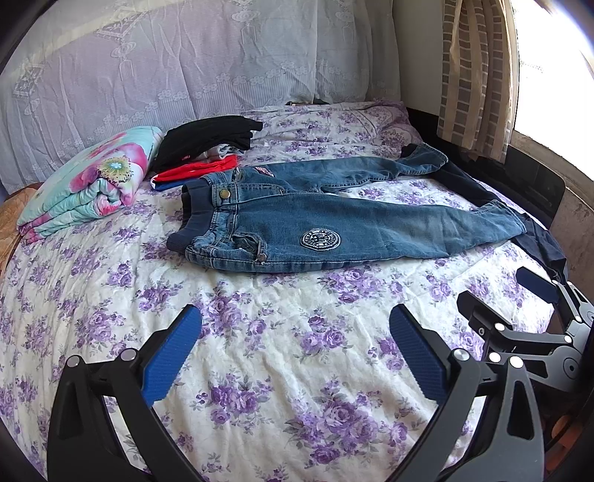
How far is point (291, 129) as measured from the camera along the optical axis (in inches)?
25.96

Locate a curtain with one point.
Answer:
[479,74]

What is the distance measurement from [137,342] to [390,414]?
0.807 feet

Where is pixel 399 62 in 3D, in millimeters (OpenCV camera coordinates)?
(484, -839, 722)

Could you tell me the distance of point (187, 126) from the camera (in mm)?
544

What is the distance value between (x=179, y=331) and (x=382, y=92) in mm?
1077

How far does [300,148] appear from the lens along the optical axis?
619mm

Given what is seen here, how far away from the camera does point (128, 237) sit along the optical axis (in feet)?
1.002

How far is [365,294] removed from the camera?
23.6 cm

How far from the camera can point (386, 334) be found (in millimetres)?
195

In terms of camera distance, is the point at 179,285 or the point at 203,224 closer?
the point at 179,285

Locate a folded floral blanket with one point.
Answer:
(89, 185)

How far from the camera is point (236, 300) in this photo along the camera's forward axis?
0.235 metres

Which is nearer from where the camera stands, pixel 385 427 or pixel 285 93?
pixel 385 427

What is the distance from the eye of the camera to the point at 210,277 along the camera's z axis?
0.866 ft

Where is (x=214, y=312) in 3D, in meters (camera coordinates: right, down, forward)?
(-0.086, 0.073, 0.227)

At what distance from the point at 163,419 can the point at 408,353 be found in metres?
0.194

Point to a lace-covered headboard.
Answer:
(167, 63)

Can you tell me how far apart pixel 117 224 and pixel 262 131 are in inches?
20.18

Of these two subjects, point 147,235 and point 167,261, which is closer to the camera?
point 167,261
